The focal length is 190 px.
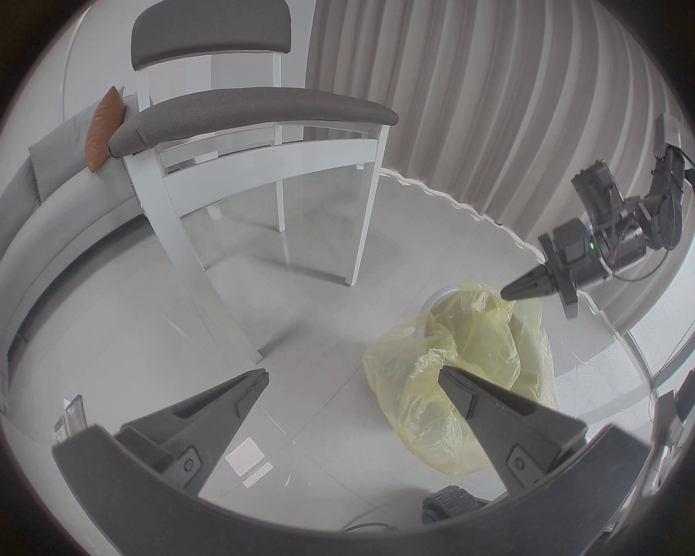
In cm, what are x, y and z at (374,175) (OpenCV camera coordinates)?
(4.9, -19.9, 33.4)

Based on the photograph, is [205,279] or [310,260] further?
[310,260]

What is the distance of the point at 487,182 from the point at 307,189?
117.1cm

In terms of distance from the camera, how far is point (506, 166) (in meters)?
0.841

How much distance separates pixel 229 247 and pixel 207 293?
1.678 ft

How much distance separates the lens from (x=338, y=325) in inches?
18.79

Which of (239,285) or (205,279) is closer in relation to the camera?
(205,279)

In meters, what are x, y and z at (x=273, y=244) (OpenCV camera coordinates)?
(-0.275, -0.122, 0.658)

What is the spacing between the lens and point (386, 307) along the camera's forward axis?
534mm

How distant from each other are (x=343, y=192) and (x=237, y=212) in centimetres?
59.4

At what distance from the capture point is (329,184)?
3.671 ft

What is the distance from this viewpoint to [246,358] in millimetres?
385

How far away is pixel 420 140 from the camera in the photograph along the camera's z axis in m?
1.112

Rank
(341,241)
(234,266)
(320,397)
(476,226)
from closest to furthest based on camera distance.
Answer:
(320,397) → (234,266) → (341,241) → (476,226)

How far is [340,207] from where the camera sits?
2.969ft

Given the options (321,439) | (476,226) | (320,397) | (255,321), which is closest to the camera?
(321,439)

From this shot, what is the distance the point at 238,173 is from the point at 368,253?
0.568m

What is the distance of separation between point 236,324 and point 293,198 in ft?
2.700

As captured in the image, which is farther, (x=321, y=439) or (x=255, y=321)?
(x=255, y=321)

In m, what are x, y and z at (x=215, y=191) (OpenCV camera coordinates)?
(-0.128, -0.083, 0.148)

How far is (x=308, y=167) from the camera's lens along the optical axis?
0.712ft

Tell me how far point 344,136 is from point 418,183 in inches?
32.28

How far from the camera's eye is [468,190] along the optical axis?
110.1 cm
